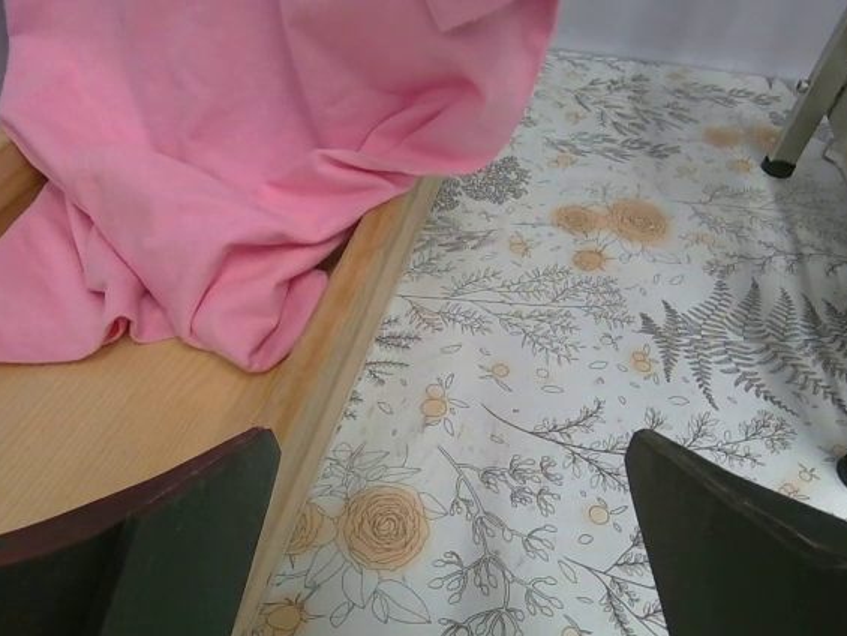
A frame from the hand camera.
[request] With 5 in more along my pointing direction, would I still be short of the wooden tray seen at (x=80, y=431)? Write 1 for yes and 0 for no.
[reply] 0
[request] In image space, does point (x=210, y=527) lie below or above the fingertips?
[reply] Point (x=210, y=527) appears below the fingertips in the camera image.
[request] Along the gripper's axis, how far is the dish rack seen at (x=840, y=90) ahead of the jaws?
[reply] Still 0.305 m.
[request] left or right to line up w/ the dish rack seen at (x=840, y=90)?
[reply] That's right.
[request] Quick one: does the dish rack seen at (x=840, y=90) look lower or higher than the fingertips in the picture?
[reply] The dish rack seen at (x=840, y=90) is higher in the picture.
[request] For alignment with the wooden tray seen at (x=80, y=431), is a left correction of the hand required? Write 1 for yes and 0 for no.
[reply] 1
